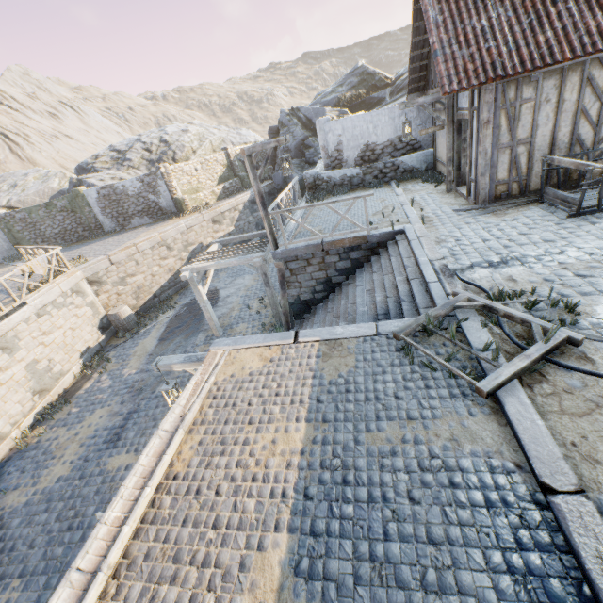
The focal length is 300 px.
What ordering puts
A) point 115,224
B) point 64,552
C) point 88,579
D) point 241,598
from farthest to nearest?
1. point 115,224
2. point 64,552
3. point 88,579
4. point 241,598

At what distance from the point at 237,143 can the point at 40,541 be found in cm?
3175

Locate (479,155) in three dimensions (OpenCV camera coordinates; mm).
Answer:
(4676, -3832, 7938)

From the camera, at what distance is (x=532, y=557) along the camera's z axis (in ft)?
7.37

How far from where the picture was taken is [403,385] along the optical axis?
3877 millimetres

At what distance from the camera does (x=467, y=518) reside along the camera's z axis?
2539 millimetres

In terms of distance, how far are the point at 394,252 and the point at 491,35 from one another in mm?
5476

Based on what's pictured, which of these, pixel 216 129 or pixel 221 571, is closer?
pixel 221 571

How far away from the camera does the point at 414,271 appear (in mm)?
6605

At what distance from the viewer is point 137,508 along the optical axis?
10.5ft

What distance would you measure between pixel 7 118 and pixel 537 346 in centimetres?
7291

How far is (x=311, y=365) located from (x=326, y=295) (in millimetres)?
5698

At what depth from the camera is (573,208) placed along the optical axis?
6609 mm

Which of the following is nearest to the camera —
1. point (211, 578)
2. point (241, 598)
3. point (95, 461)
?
point (241, 598)

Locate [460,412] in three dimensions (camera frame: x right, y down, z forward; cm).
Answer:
(178, 124, 338)

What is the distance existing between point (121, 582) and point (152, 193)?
21.7 metres

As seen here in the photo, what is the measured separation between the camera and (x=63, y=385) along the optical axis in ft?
38.2

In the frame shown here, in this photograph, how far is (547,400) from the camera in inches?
127

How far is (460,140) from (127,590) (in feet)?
39.8

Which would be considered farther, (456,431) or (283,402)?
(283,402)

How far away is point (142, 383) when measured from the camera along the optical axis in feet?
35.4

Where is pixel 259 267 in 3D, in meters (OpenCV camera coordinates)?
(-1.44, -1.18, 10.32)

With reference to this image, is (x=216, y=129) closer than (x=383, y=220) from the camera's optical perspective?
No
